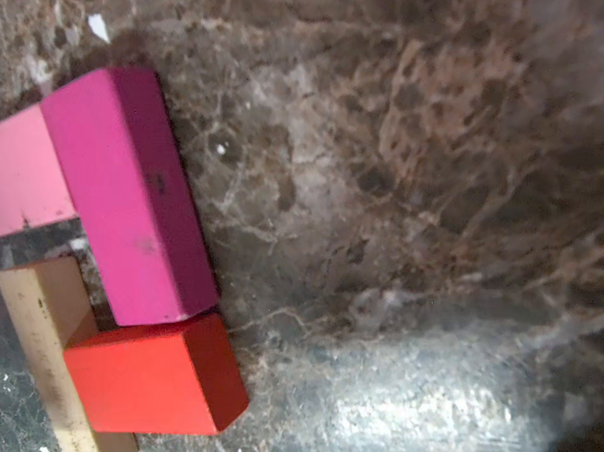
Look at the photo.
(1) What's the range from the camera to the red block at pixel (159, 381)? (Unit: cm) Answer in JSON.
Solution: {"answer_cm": 12.5}
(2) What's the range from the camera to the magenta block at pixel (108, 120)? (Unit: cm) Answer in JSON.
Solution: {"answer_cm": 10.4}
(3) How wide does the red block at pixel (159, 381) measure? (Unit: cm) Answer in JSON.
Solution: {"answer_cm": 3.2}
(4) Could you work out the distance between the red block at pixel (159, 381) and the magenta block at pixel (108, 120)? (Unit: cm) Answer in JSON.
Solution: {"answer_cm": 6.7}
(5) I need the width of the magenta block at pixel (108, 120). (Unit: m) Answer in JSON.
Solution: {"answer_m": 0.031}
